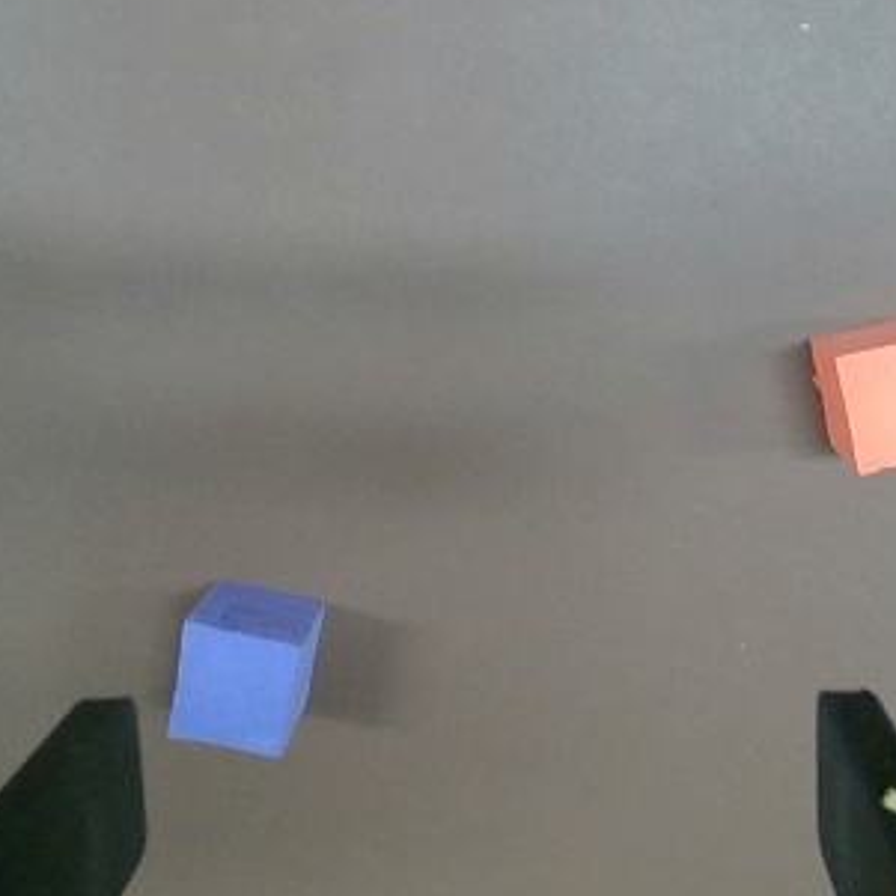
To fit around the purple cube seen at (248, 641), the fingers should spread 2.5 inches.
